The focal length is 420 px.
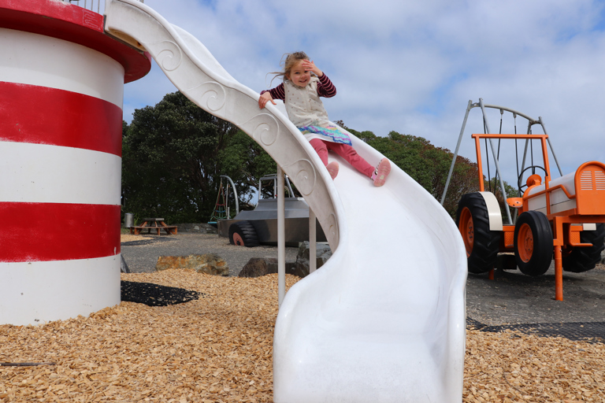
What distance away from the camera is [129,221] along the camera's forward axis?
16.8 meters

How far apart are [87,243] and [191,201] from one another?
16272 millimetres

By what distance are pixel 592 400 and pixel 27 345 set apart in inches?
130

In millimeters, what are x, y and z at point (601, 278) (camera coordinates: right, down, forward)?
(4455, 1145, 6199)

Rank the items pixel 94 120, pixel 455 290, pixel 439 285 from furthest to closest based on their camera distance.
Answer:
1. pixel 94 120
2. pixel 439 285
3. pixel 455 290

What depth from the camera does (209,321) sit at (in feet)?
10.9

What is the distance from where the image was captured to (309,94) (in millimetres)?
3482

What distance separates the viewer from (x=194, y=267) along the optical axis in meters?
6.16

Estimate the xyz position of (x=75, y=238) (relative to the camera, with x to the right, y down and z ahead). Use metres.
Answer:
(-1.77, 0.29, 3.24)

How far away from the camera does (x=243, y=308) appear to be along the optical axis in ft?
12.5

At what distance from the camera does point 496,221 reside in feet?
17.2

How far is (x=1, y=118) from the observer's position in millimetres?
3045

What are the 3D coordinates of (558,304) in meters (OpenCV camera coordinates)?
(2.78, 1.12, 4.52)

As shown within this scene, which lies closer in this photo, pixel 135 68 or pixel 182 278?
pixel 135 68

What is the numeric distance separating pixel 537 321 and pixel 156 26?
4197 mm

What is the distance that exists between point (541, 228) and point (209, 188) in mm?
16010

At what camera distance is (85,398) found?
78.4 inches

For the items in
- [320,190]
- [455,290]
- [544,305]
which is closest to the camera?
[455,290]

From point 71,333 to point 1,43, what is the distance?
2.19m

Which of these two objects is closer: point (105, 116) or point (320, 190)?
point (320, 190)

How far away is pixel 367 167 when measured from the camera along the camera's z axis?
3383 millimetres

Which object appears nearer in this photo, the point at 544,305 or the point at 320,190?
the point at 320,190

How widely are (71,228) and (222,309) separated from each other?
4.66 ft
